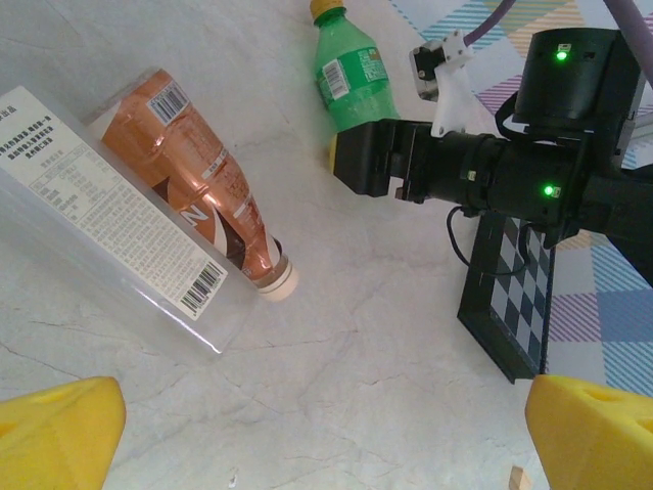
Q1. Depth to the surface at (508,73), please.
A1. 65.2 cm

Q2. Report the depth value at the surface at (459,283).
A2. 52.5 cm

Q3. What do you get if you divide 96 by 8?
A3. It's 12

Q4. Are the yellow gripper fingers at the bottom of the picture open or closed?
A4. Open, spread wide apart

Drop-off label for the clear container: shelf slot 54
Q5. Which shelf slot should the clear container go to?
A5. The clear container should go to shelf slot 54.

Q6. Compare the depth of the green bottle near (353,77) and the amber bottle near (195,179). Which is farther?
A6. The green bottle

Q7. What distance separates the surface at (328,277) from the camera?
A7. 35.9 cm

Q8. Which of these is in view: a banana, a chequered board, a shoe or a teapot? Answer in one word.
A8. Board

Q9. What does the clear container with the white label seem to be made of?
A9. Transparent plastic

